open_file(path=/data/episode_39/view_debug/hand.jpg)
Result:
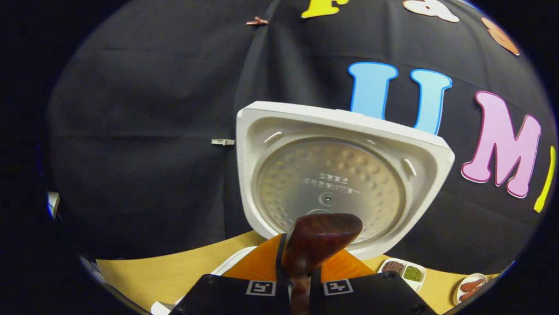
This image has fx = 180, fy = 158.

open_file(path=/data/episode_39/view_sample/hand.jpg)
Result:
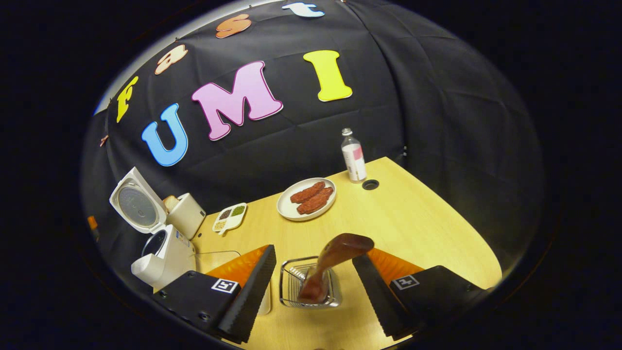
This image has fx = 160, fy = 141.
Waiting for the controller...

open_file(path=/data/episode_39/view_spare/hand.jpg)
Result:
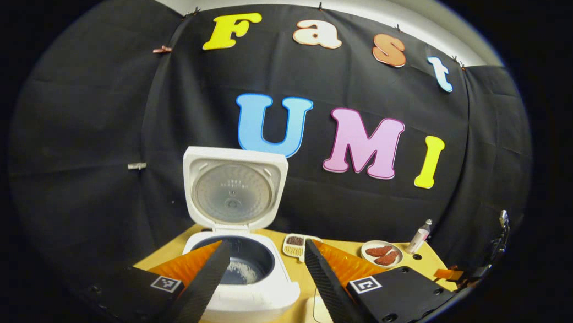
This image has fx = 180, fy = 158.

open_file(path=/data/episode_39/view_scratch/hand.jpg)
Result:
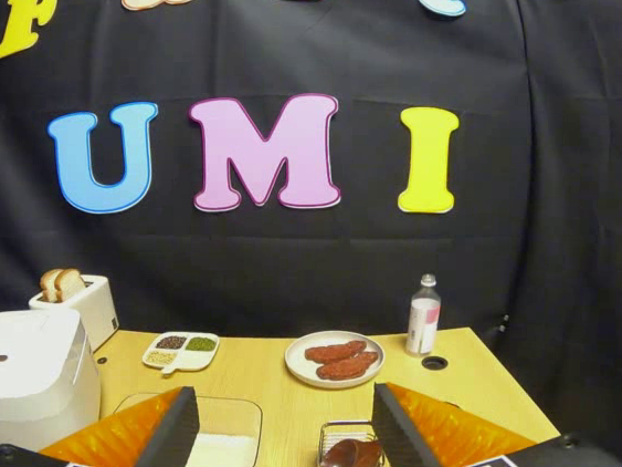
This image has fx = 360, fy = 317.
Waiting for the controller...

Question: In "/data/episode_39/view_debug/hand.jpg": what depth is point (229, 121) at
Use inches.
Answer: 32.7

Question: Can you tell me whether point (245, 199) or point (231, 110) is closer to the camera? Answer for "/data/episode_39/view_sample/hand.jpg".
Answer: point (231, 110)

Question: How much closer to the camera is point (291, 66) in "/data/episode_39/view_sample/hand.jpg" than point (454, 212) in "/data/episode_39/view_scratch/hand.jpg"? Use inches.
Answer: 16.9

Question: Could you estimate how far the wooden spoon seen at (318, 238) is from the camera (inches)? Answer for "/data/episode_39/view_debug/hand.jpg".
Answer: 2.7

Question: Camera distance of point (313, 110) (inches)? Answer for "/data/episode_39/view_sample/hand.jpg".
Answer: 24.4

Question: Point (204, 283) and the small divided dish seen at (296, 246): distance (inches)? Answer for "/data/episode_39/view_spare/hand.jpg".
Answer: 25.0

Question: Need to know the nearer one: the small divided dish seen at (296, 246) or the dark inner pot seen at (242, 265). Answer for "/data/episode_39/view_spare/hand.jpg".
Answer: dark inner pot

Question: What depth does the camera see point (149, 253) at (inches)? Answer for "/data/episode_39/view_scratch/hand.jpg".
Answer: 33.7

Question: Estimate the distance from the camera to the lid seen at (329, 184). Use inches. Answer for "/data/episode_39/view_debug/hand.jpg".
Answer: 7.4

